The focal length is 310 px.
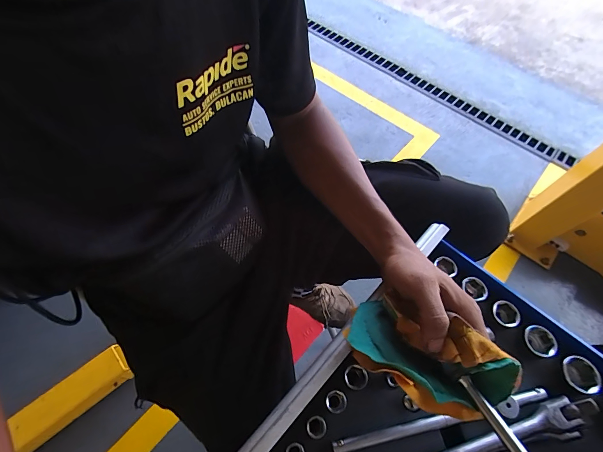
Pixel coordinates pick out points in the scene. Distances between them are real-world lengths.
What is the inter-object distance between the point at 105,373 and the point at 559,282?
186.2 centimetres

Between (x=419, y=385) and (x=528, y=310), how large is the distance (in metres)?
0.221

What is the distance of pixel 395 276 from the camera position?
1.047 feet

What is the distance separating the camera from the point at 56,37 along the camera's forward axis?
0.558 feet

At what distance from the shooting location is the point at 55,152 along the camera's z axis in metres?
0.203

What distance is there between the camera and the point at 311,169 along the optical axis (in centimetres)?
42.3

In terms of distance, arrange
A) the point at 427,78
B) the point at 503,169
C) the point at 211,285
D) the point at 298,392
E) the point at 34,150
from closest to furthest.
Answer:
the point at 34,150
the point at 298,392
the point at 211,285
the point at 503,169
the point at 427,78

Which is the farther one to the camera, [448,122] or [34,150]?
[448,122]

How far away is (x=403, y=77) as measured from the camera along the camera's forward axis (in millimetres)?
1913

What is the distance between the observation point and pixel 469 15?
88.31 inches

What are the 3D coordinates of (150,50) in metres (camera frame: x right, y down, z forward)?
(-0.105, -0.122, 0.217)

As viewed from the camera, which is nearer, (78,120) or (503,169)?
(78,120)

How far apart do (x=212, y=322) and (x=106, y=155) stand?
0.259 metres

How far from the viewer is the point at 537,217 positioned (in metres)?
1.431

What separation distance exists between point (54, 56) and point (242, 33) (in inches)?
6.33

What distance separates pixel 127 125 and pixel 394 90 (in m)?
1.945

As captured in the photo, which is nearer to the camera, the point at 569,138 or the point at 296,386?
the point at 296,386

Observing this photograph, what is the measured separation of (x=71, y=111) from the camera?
193 mm

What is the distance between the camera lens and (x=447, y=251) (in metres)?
0.418

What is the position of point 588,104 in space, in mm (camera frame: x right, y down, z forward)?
(1670, -703, 1808)

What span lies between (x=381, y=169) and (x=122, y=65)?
1.214 ft

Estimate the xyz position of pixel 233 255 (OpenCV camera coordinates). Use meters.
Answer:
(-0.091, 0.040, 0.417)

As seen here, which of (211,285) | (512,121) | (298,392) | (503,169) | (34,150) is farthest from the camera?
(512,121)
